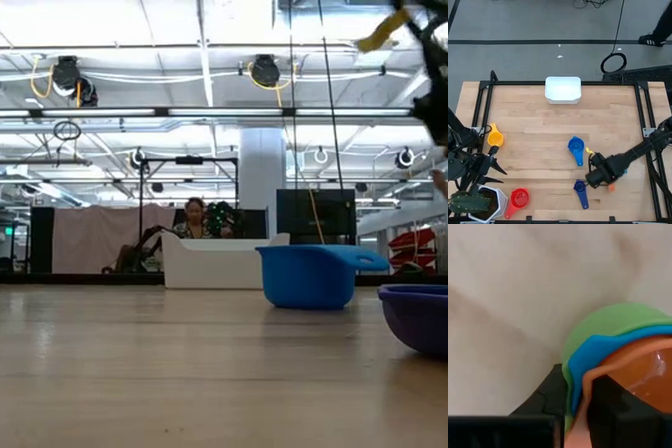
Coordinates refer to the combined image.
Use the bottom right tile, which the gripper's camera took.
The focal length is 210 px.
**Question:** What's the range from the camera to the orange cup at column 646, row 364 in inches? No need to be exact. Answer in JSON.
**Answer:** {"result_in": 4}

**Question:** Pick the nearer of the surface at column 513, row 420 and the surface at column 591, row 383. Answer in JSON.
**Answer:** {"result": "surface at column 513, row 420"}

**Question:** For this image, determine the depth of the surface at column 505, row 237. [inches] No need to be exact. Answer in JSON.
**Answer:** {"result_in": 4}

**Question:** what is distance of the surface at column 617, row 361 to the camera
[inches] No need to be exact. Answer in JSON.
**Answer:** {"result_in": 3}

